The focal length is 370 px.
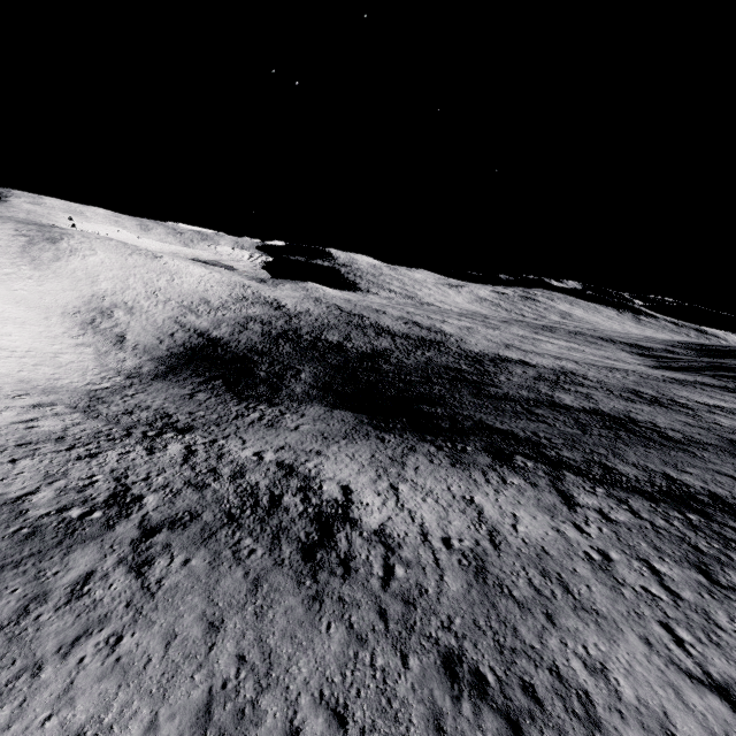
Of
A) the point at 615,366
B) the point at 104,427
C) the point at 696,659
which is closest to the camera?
the point at 696,659

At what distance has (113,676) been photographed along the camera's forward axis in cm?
844

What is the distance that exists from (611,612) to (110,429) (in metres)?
32.8

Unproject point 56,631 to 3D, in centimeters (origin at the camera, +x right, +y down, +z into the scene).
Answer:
(-798, 677, 944)

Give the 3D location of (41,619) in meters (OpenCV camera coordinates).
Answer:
(-8.65, 6.67, 9.77)

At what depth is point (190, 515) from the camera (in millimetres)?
15969

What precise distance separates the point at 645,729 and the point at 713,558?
11214mm

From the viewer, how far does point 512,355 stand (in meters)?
75.6

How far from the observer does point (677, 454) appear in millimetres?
28609

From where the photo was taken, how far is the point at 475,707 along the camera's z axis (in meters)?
8.59

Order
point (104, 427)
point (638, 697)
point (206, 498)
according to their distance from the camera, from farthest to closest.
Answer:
point (104, 427) → point (206, 498) → point (638, 697)

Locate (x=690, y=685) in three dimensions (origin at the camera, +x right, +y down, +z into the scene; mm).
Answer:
(8540, 8418, 9742)

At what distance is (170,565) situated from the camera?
41.1ft

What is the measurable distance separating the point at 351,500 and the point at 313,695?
1033cm

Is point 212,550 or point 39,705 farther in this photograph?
point 212,550

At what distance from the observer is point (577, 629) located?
36.9 feet

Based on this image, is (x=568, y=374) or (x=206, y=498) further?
(x=568, y=374)

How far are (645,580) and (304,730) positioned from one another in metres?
13.5

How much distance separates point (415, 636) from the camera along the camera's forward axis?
1045cm

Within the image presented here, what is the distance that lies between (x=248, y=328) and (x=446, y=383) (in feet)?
152

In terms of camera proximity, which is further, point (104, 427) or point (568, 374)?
point (568, 374)

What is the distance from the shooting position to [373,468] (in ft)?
78.0

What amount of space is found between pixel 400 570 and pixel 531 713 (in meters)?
5.48
